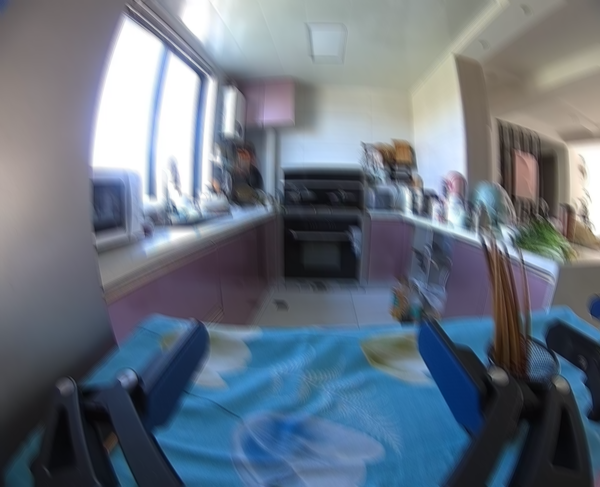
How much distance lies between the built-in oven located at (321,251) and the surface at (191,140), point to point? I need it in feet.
5.3 feet

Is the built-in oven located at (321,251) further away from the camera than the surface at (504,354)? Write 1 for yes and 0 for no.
1

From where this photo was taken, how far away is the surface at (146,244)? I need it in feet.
2.5 feet

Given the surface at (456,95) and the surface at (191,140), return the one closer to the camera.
the surface at (456,95)

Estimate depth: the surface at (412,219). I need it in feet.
6.4 feet

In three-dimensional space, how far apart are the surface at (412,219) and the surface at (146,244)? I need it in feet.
6.1 feet

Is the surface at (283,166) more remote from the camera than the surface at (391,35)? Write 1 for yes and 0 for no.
1

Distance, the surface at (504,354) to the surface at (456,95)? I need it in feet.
7.0 feet

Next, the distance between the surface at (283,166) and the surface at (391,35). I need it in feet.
6.1 feet

